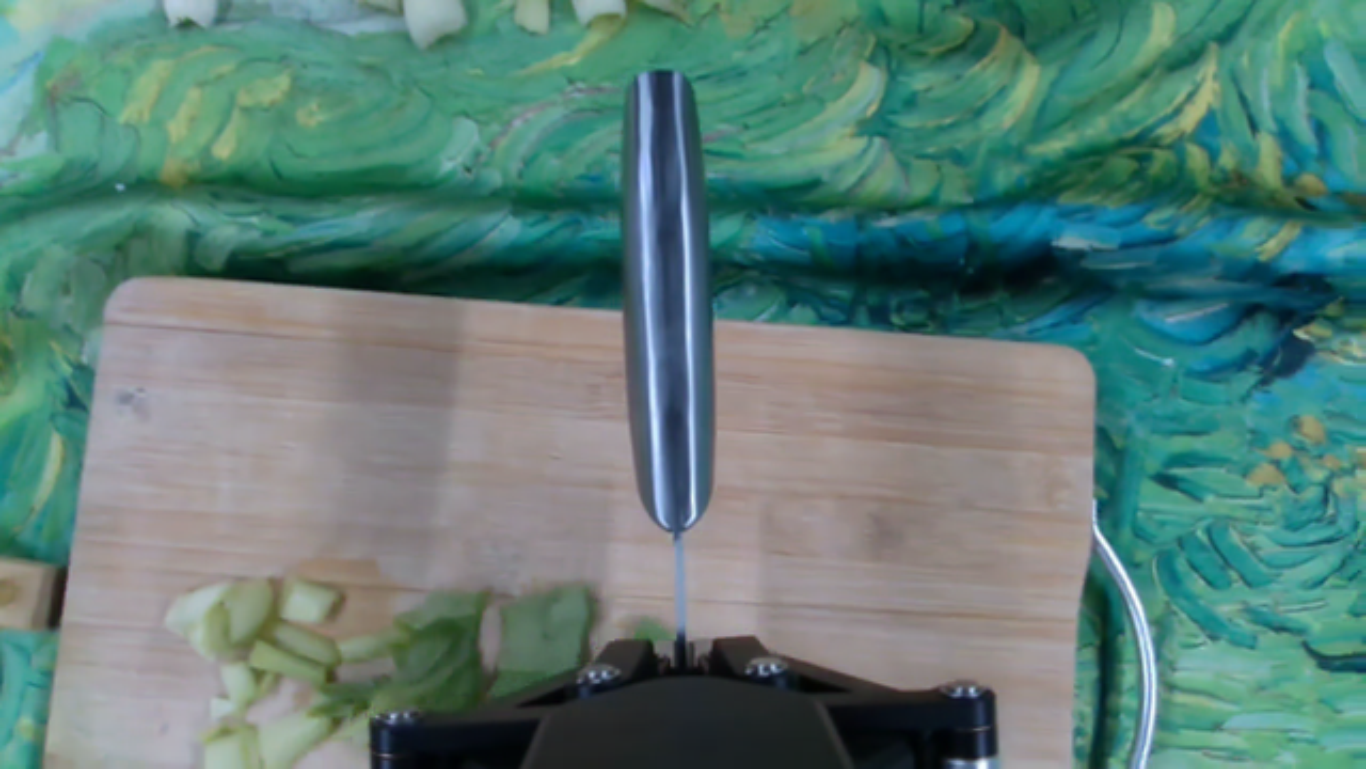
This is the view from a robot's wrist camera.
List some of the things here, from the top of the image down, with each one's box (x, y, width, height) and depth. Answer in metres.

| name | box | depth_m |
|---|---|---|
| wooden cutting board | [47, 280, 1048, 489] | 0.331 |
| chopped green vegetable piece | [280, 577, 62, 47] | 0.318 |
| chopped green vegetable piece | [222, 579, 53, 66] | 0.317 |
| chopped green vegetable piece | [164, 583, 69, 56] | 0.315 |
| chopped green vegetable piece | [497, 585, 96, 92] | 0.317 |
| chopped green vegetable piece | [395, 592, 94, 38] | 0.319 |
| chopped green vegetable piece | [186, 602, 47, 60] | 0.314 |
| chopped green vegetable piece | [632, 617, 45, 26] | 0.322 |
| chopped green vegetable piece | [271, 622, 71, 44] | 0.314 |
| chopped green vegetable piece | [337, 626, 73, 36] | 0.315 |
| chopped green vegetable piece | [248, 641, 81, 45] | 0.314 |
| chopped green vegetable piece | [220, 662, 38, 49] | 0.313 |
| chopped green vegetable piece | [489, 671, 66, 28] | 0.313 |
| chopped green vegetable piece | [333, 713, 38, 35] | 0.311 |

